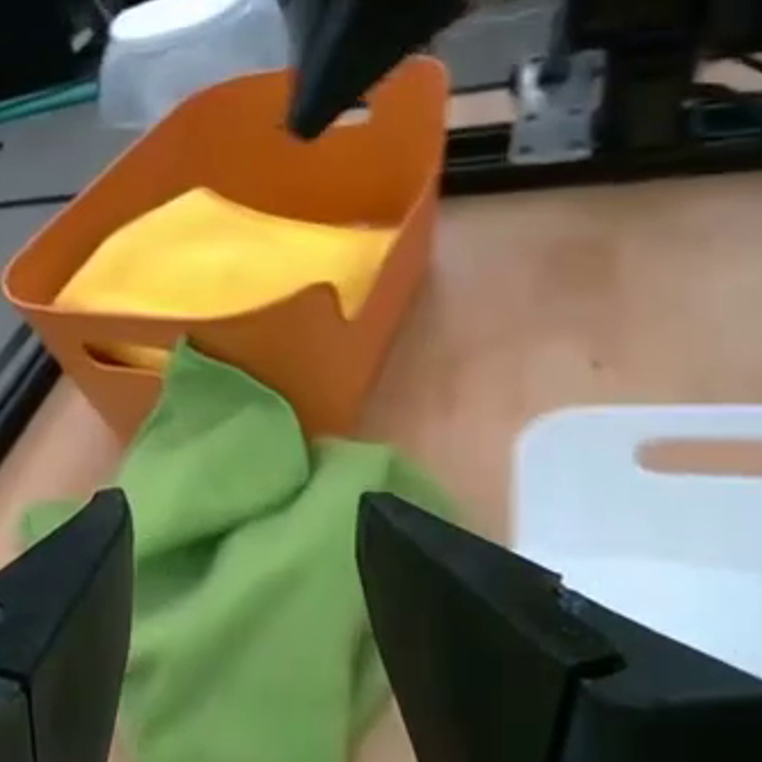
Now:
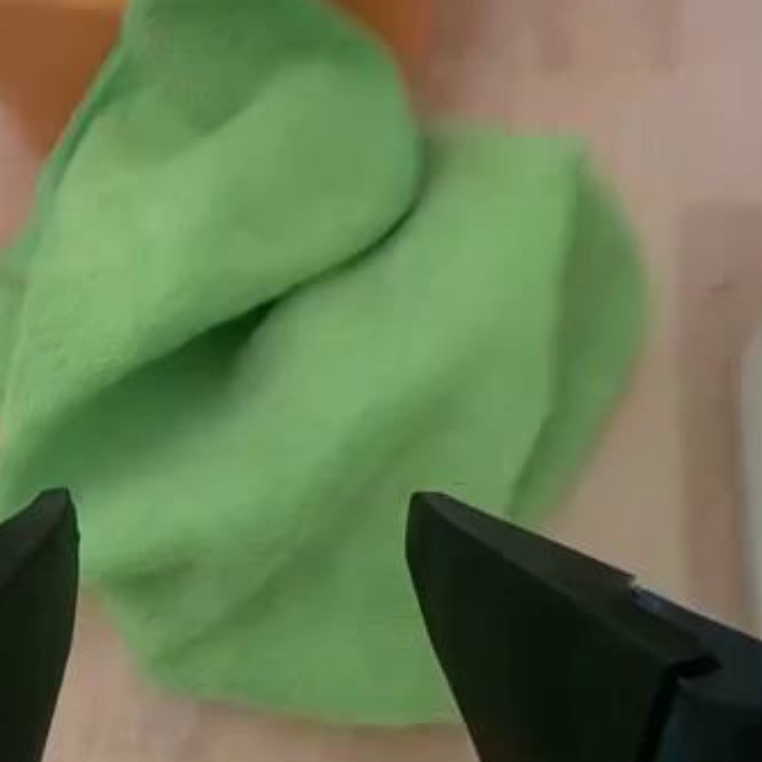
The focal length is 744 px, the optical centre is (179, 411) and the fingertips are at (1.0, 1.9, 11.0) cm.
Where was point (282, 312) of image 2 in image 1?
[229, 537]
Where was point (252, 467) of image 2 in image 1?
[197, 611]
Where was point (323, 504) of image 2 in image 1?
[235, 631]
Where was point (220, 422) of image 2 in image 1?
[188, 597]
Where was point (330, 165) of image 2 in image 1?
[258, 457]
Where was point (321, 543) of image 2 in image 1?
[230, 654]
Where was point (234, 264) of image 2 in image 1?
[203, 505]
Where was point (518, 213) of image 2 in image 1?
[360, 480]
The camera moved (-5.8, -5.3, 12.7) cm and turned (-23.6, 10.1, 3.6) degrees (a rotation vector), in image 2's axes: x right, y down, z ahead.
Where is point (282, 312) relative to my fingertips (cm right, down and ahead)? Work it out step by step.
Same point in image 1: (229, 537)
Lens distortion: small
Corrected for the turn = (229, 537) rotated by (23.6, -10.1, -3.6) degrees = (93, 226)
Shift in x = 93 - 282 = -189 px
Pixels from centre = 93 - 179 = -86 px
Depth = (focal length * move right - pixels from centre * move ahead) / shift = (744 * (-5.8) - (-86) * 12.7) / (-189) = (-4315.2 - (-1092.2)) / (-189) = -3223 / (-189) = 17.1 cm
Right of the camera = (x - centre x) * depth / focal length = (282 - 179) * 17.1 / 744 = 2.4 cm
Down from the camera = (y - centre y) * depth / focal length = (312 - 411) * 17.1 / 744 = -2.3 cm
From the fingertips = (right, down, depth) - fingertips = (2.4, -2.3, 17.1) - (1.0, 1.9, 11.0) = (1.4, -4.2, 6.1) cm
If I closed now, would that point be between the fingertips? no
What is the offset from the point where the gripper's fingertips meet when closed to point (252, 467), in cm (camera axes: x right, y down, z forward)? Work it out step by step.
Same point in image 1: (197, 611)
Lens distortion: small
Corrected for the turn = (197, 611) rotated by (23.6, -10.1, -3.6) degrees = (67, 302)
Shift in x = 67 - 252 = -185 px
Pixels from centre = 67 - 179 = -112 px
Depth = (focal length * move right - pixels from centre * move ahead) / shift = (744 * (-5.8) - (-112) * 12.7) / (-185) = (-4315.2 - (-1422.4)) / (-185) = -2892.8 / (-185) = 15.6 cm
Right of the camera = (x - centre x) * depth / focal length = (252 - 179) * 15.6 / 744 = 1.5 cm
Down from the camera = (y - centre y) * depth / focal length = (467 - 411) * 15.6 / 744 = 1.2 cm
From the fingertips = (right, down, depth) - fingertips = (1.5, 1.2, 15.6) - (1.0, 1.9, 11.0) = (0.5, -0.7, 4.6) cm
If I closed now, would that point be between the fingertips? no
